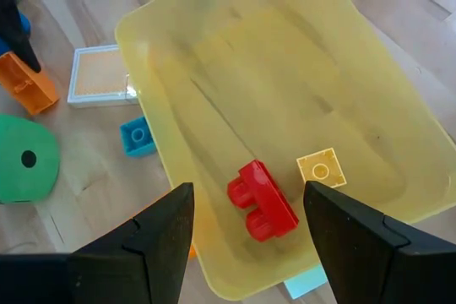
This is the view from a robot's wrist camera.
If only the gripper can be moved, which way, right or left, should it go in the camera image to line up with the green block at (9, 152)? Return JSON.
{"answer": "left"}
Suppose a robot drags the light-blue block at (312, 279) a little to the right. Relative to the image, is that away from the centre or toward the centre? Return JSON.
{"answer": "away from the centre"}
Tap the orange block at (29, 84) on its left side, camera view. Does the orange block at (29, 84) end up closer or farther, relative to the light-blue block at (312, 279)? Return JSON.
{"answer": "closer"}
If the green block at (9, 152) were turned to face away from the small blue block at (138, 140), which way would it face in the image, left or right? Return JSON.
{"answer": "left"}
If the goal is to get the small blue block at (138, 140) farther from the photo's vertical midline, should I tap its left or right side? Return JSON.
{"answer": "right"}
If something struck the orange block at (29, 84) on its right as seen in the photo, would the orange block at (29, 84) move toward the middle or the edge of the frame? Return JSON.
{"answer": "the edge"}
